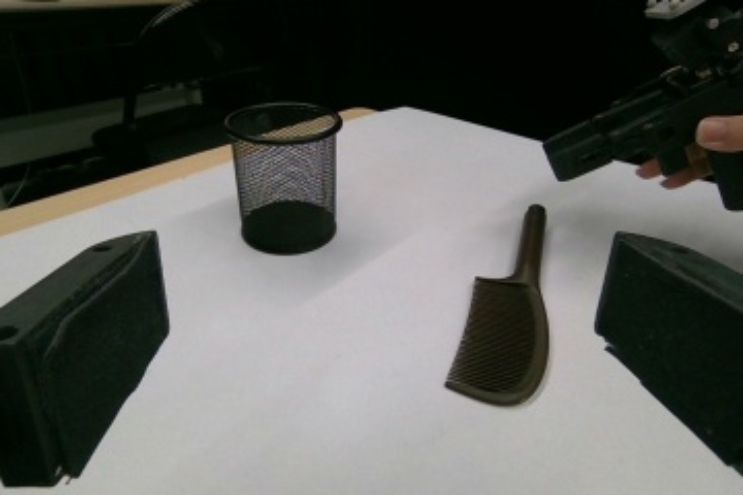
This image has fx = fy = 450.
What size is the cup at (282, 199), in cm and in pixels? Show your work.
Physical span ~ 12.6 cm
Endpoints: (282, 104), (282, 254)
Span in pixels = 254 - 104 = 150 px
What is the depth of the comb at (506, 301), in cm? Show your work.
Physical span ~ 4.8 cm
Endpoints: (473, 292), (545, 313)
Span in pixels = sqrt((545 - 473)**2 + (313 - 292)**2) = 75 px
Depth = focal length * physical span / span in pixels = 450 * 4.8 / 75 = 28.8 cm
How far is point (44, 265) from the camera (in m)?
0.344
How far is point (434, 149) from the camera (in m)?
0.566
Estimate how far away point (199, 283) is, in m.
0.331
